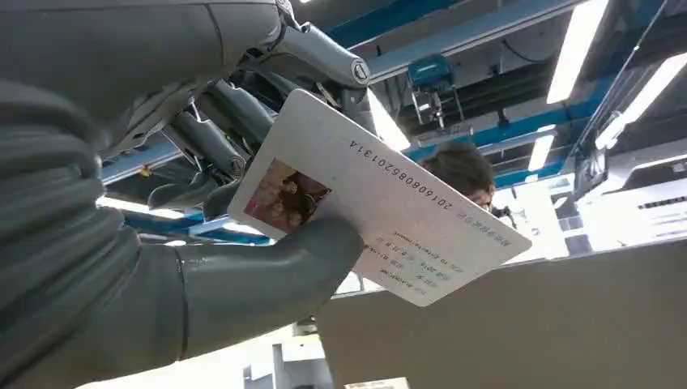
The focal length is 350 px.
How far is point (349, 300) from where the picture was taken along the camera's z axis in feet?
1.073

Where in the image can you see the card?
[381,220]
